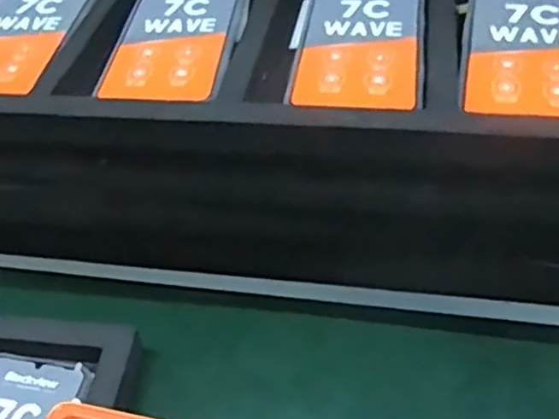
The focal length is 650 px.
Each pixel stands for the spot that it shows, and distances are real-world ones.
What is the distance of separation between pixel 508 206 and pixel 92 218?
0.26m

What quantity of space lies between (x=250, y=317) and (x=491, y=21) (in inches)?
9.90

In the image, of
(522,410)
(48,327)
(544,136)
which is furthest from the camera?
(48,327)

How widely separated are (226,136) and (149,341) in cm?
18.0

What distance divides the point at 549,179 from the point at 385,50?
0.13 meters

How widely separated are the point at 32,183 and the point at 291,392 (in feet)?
0.70

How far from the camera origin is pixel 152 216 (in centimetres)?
42.0

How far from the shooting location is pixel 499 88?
0.39m

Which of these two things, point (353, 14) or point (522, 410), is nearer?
point (522, 410)

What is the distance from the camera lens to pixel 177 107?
1.237 ft

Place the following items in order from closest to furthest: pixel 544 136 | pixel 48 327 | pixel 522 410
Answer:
1. pixel 544 136
2. pixel 522 410
3. pixel 48 327

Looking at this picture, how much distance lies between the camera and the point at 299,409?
41.0cm

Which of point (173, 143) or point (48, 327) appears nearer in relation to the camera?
point (173, 143)

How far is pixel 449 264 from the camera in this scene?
429 millimetres

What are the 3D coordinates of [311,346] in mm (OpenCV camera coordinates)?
(22, 96, 448)

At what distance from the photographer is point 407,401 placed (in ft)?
1.38

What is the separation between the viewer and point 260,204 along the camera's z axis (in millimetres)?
402

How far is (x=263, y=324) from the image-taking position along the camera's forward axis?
0.47m

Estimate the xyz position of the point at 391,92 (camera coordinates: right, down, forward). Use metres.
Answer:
(0.064, -0.065, 0.391)

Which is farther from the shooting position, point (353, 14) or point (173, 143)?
point (353, 14)

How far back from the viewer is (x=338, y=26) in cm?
45.2

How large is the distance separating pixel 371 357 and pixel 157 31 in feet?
0.88

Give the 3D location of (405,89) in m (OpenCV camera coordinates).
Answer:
(0.071, -0.067, 0.392)
